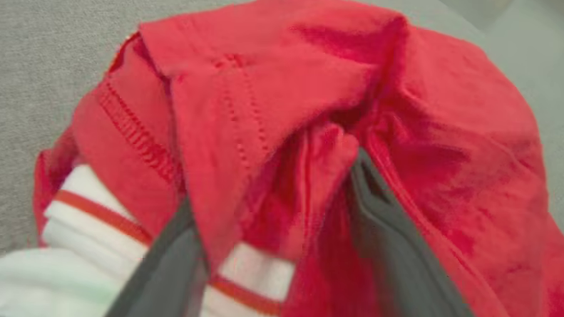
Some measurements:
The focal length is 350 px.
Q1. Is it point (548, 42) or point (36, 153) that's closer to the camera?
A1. point (36, 153)

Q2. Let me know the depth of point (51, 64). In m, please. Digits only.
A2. 0.165

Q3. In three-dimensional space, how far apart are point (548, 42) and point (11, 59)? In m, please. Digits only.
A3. 2.142

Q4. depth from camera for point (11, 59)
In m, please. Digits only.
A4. 0.159

